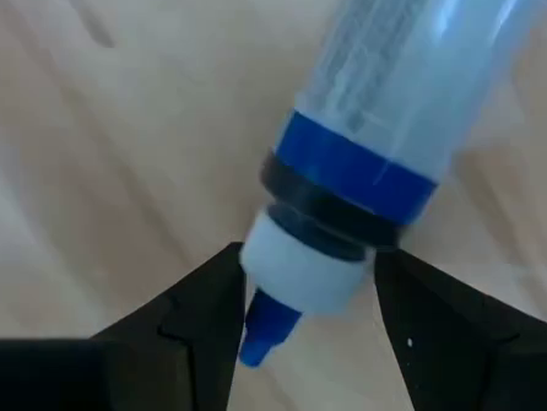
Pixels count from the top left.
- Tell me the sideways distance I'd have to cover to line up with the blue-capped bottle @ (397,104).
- right: 0.5 inches
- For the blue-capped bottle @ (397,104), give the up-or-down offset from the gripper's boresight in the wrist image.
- up: 1.8 inches
